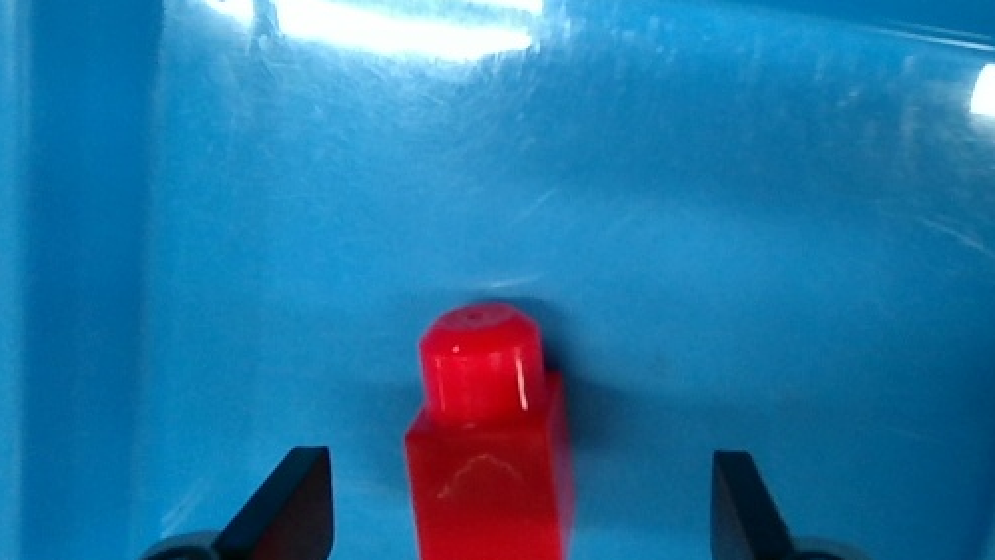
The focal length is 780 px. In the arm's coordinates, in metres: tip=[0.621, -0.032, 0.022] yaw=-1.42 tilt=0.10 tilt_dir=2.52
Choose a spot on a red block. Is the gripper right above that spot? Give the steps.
Red block: pixel (489, 455)
Spot straight below the gripper: (520, 507)
Error right in the image ~ -0.005 m
Error up in the image ~ 0.014 m
Image right, in the arm's axes = (cos(yaw), sin(yaw)) = (cos(-1.42), sin(-1.42)) = (0.150, -0.989)
Image up, in the arm's axes = (-sin(yaw), cos(yaw)) = (0.989, 0.150)
Move = error right * image right + error up * image up = -0.005 * (0.150, -0.989) + 0.014 * (0.989, 0.150) = (0.013, 0.007) m
Goal = tip + move = (0.621, -0.032) + (0.013, 0.007) = (0.634, -0.025) m
Length of the move = sqrt(0.013**2 + 0.007**2) = 0.015 m
Lined up (within 0.02 m)? 0.015 < 0.02, so yes
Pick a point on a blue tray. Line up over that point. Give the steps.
Blue tray: pixel (822, 152)
Spot straight below the gripper: (520, 507)
Error right in the image ~ 0.067 m
Error up in the image ~ 0.073 m
Image right, in the arm's axes = (cos(yaw), sin(yaw)) = (cos(-1.42), sin(-1.42)) = (0.150, -0.989)
Image up, in the arm's axes = (-sin(yaw), cos(yaw)) = (0.989, 0.150)
Move = error right * image right + error up * image up = 0.067 * (0.150, -0.989) + 0.073 * (0.989, 0.150) = (0.082, -0.055) m
Goal = tip + move = (0.621, -0.032) + (0.082, -0.055) = (0.703, -0.087) m
Length of the move = sqrt(0.082**2 + (-0.055)**2) = 0.099 m
Lined up before moving (within 0.02 m)? 0.099 >= 0.02, so no
